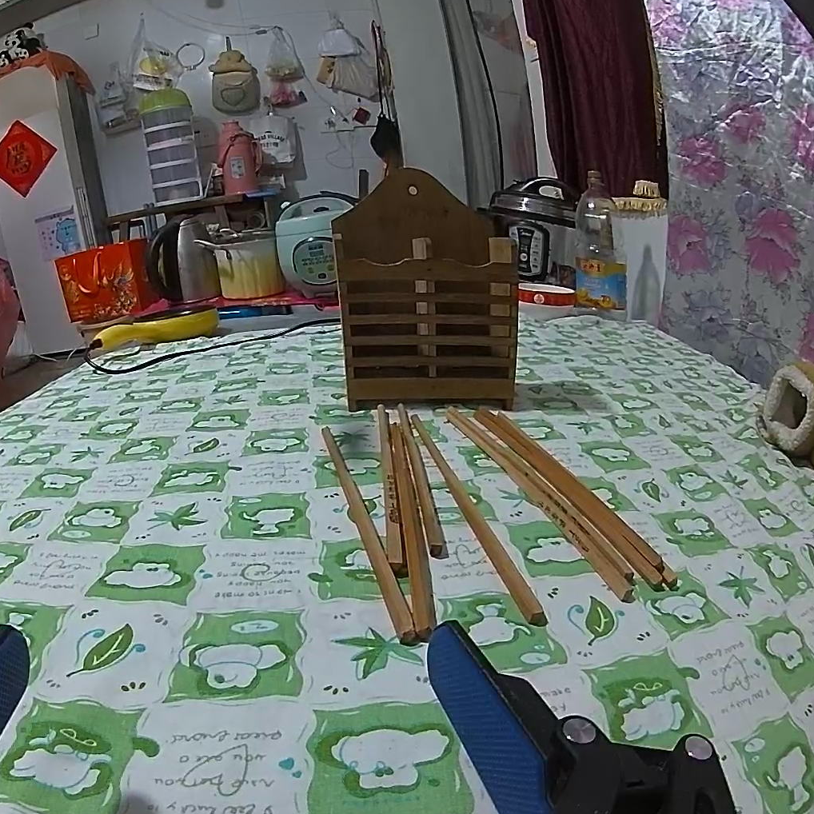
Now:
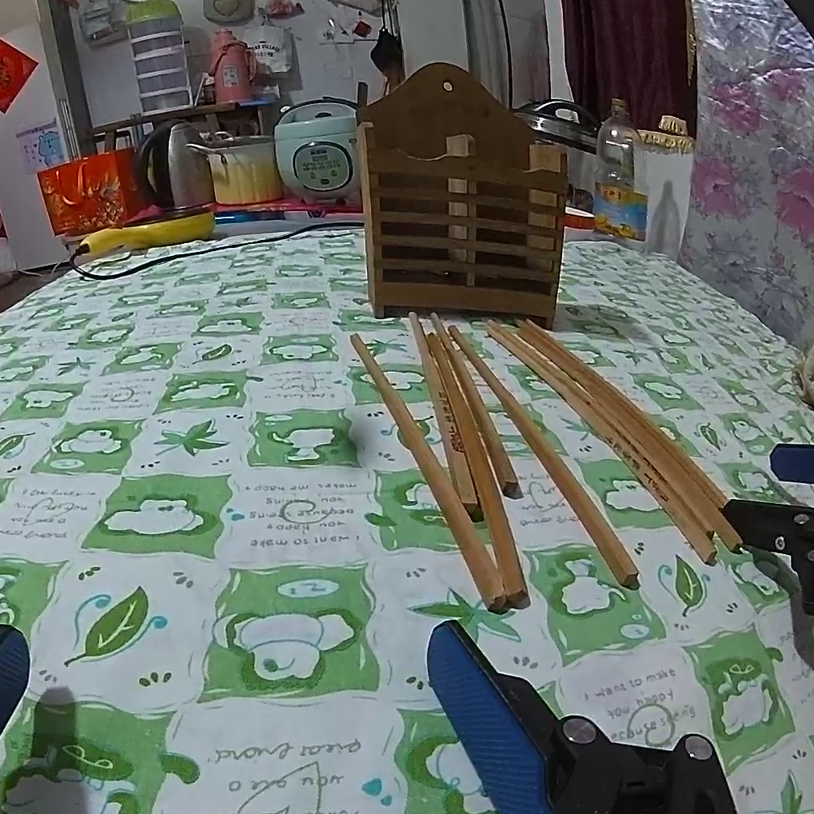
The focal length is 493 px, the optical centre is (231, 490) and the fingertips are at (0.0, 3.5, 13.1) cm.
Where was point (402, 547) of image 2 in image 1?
[334, 598]
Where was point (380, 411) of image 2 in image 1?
[335, 493]
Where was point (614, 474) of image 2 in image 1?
[540, 533]
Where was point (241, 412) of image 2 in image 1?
[219, 496]
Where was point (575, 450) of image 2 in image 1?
[506, 516]
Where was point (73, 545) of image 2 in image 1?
[78, 594]
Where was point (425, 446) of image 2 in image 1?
[368, 520]
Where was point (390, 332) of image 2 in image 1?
[359, 423]
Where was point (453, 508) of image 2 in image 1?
[382, 567]
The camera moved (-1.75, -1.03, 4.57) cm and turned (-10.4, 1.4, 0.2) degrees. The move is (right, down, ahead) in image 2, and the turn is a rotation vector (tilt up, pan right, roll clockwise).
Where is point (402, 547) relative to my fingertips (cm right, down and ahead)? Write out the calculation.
Same point in image 1: (334, 598)
Lens distortion: small
With the camera's turn undone = (334, 598) rotated by (10.4, -1.4, -0.2) degrees = (320, 506)
Parallax in x = 320 - 402 = -82 px
Pixels from centre = 320 - 231 = 89 px
Depth = (focal length * move right - pixels from centre * move ahead) / parallax = (493 * (-1.75) - 89 * 4.57) / (-82) = (-862.75 - 406.73) / (-82) = -1269.48 / (-82) = 15.5 cm
Right of the camera ≈ 5.6 cm
Down from the camera ≈ 1.9 cm
Offset = (right, down, depth) - fingertips = (5.6, 1.9, 15.5) - (0.0, 3.5, 13.1) = (5.6, -1.6, 2.4) cm
Is that point where the fingertips would close? no
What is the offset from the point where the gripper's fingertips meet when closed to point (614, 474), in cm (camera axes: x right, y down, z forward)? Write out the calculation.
Same point in image 1: (540, 533)
Lens distortion: too large to triangulate
Depth ≈ 16.2 cm
Right of the camera ≈ 16.2 cm
Down from the camera ≈ -0.7 cm
Offset = (right, down, depth) - fingertips = (16.2, -0.7, 16.2) - (0.0, 3.5, 13.1) = (16.2, -4.2, 3.1) cm
Is that point where the fingertips would close? no
